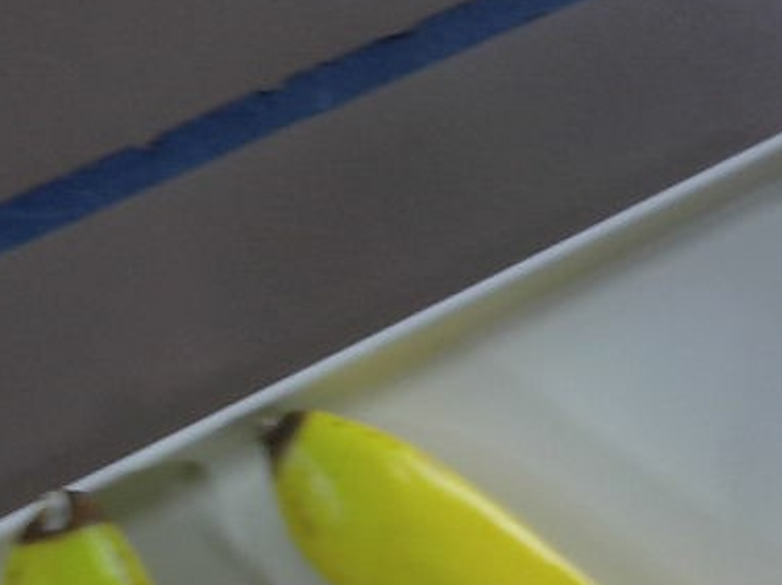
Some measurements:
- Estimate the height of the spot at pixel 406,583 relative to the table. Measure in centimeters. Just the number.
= 3.4
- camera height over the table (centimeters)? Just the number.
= 21.5
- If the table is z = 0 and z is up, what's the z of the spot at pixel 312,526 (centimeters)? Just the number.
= 2.9
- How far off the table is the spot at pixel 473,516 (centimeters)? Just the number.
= 3.2
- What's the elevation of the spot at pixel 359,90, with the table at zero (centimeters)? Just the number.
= 0.0
